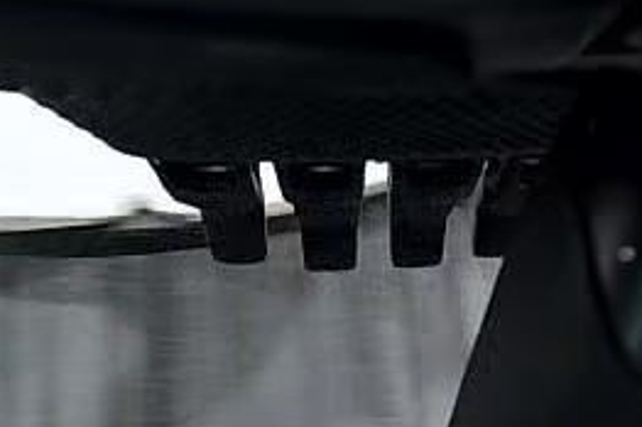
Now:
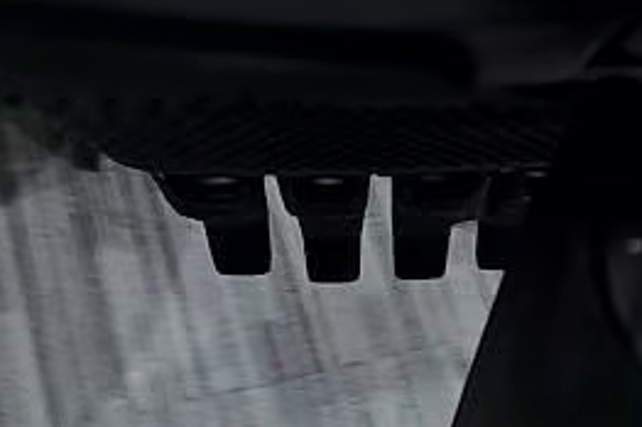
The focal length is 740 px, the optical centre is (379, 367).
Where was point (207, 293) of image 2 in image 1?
hidden
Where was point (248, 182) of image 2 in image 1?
on the gripper
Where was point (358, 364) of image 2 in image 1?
out of view
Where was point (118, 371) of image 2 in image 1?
hidden
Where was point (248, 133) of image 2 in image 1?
on the gripper
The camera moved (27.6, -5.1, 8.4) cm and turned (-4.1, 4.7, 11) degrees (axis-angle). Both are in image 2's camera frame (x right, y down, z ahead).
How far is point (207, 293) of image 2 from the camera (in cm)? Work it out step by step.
Same point in image 1: hidden, so can't triangulate
Depth ≈ 70.2 cm
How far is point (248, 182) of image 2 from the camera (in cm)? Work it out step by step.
Same point in image 1: it moves with the camera, so can't triangulate
Depth ≈ 11.8 cm
